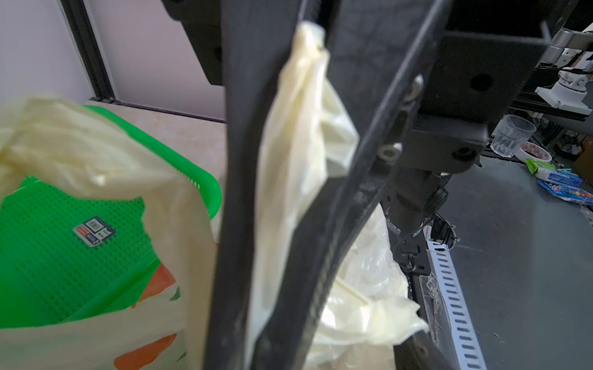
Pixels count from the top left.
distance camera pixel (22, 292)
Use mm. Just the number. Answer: 378
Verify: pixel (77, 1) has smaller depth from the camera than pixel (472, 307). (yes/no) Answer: no
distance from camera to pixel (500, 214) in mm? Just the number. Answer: 567
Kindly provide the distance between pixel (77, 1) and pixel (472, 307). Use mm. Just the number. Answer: 986
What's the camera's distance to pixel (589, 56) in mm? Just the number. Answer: 575
